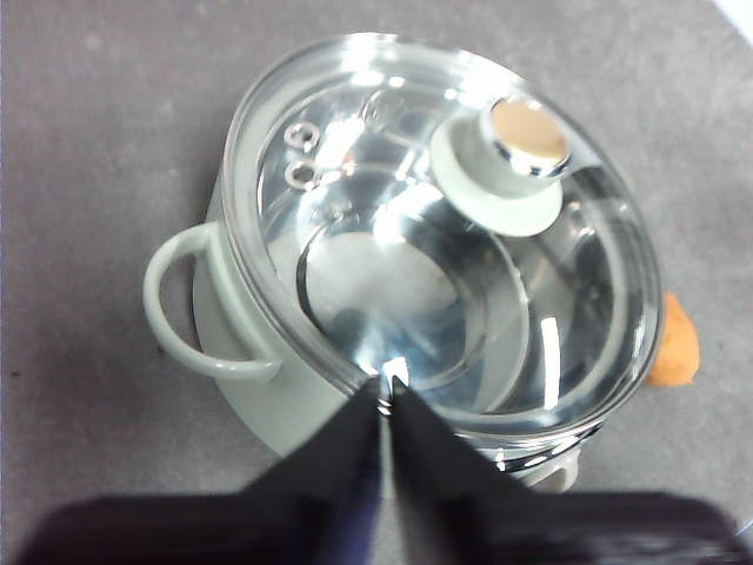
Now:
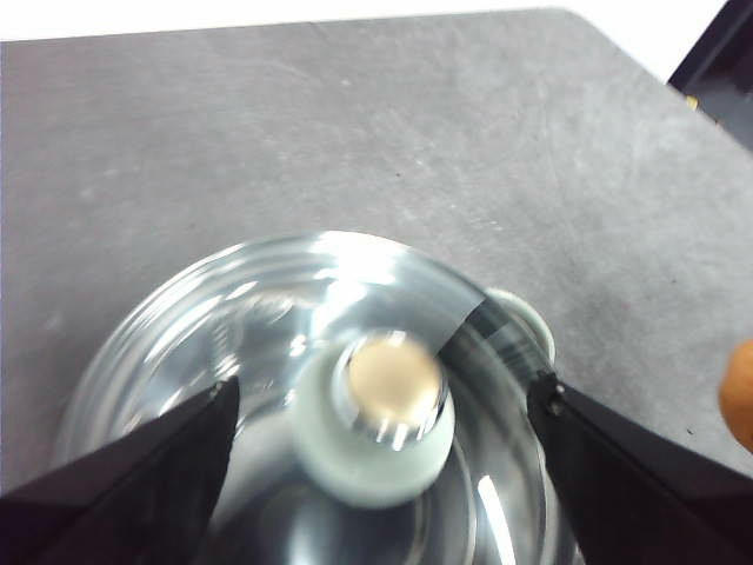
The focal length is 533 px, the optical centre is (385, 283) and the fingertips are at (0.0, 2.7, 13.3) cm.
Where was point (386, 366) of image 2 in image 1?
[523, 121]
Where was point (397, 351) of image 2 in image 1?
[532, 114]
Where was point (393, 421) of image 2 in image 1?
[524, 158]
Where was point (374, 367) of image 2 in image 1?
[513, 118]
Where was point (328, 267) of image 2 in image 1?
[455, 89]
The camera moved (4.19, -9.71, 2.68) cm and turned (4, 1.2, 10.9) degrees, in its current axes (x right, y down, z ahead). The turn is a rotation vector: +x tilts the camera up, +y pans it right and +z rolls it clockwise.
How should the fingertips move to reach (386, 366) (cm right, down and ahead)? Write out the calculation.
Same point in image 1: (523, 121)
Lens distortion: small
Without the rotation = (523, 121) rotated by (-4, -1.2, -10.9) degrees = (480, 140)
Parallax in y = 140 - 366 = -226 px
Pixels from centre = 140 - 283 = -143 px
Depth = (focal length · move down - pixels from centre · move ahead) / parallax = (533 · (-9.71) - (-143) · 2.68) / (-226) = (-5175.43 - (-383.24)) / (-226) = -4792.19 / (-226) = 21.2 cm
Right of the camera = (x - centre x) · depth / focal length = (386 - 385) · 21.2 / 533 = 0.0 cm
Down from the camera = (y - centre y) · depth / focal length = (366 - 283) · 21.2 / 533 = 3.3 cm
Offset = (right, down, depth) - fingertips = (0.0, 3.3, 21.2) - (0.0, 2.7, 13.3) = (0.0, 0.6, 7.9) cm
Would the fingertips close on that exact spot? no
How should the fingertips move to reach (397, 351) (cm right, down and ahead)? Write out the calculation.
Same point in image 1: (532, 114)
Lens distortion: small
Without the rotation = (532, 114) rotated by (-4, -1.2, -10.9) degrees = (487, 132)
Parallax in y = 132 - 351 = -219 px
Pixels from centre = 132 - 283 = -151 px
Depth = (focal length · move down - pixels from centre · move ahead) / parallax = (533 · (-9.71) - (-151) · 2.68) / (-219) = (-5175.43 - (-404.68)) / (-219) = -4770.75 / (-219) = 21.8 cm
Right of the camera = (x - centre x) · depth / focal length = (397 - 385) · 21.8 / 533 = 0.5 cm
Down from the camera = (y - centre y) · depth / focal length = (351 - 283) · 21.8 / 533 = 2.8 cm
Offset = (right, down, depth) - fingertips = (0.5, 2.8, 21.8) - (0.0, 2.7, 13.3) = (0.5, 0.1, 8.5) cm
Would the fingertips close on that exact spot? no
